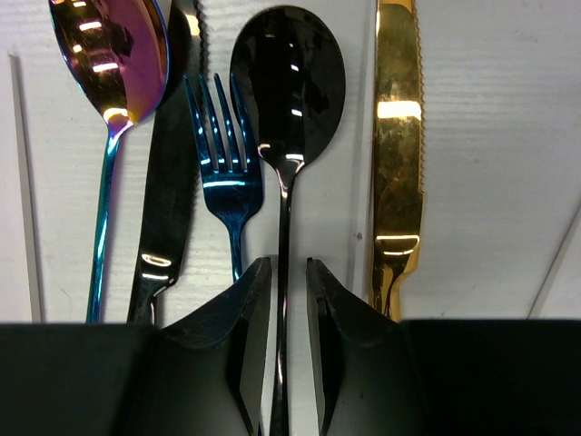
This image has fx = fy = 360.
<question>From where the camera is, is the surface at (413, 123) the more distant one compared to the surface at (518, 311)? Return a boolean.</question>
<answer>false</answer>
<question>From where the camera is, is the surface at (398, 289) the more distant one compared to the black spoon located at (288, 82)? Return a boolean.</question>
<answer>true</answer>
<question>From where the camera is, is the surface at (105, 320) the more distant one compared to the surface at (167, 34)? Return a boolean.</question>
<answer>true</answer>
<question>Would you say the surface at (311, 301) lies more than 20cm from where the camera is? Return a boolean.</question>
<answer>false</answer>
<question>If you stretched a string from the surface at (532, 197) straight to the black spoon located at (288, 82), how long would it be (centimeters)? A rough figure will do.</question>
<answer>The surface at (532, 197) and the black spoon located at (288, 82) sit about 10cm from each other.</answer>
